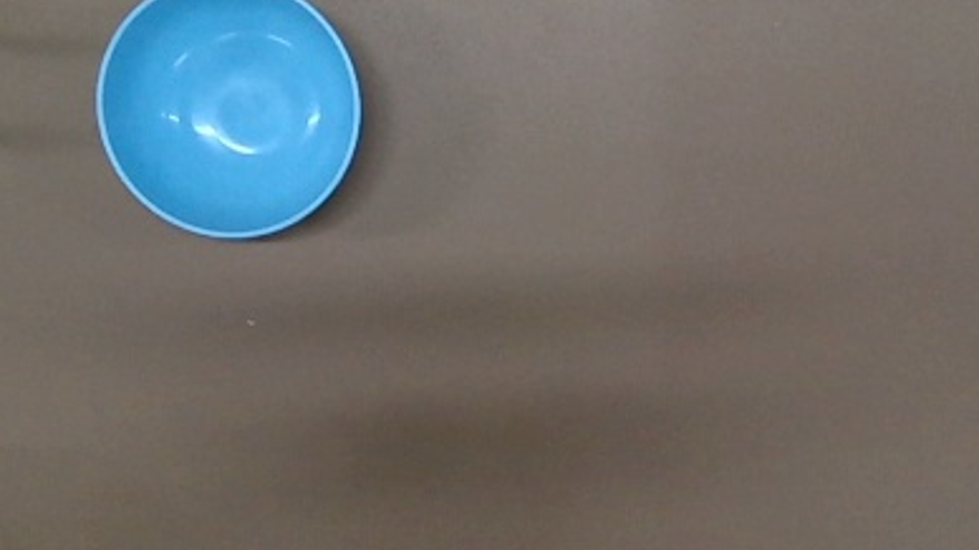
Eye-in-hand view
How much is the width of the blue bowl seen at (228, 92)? 5.4 in.
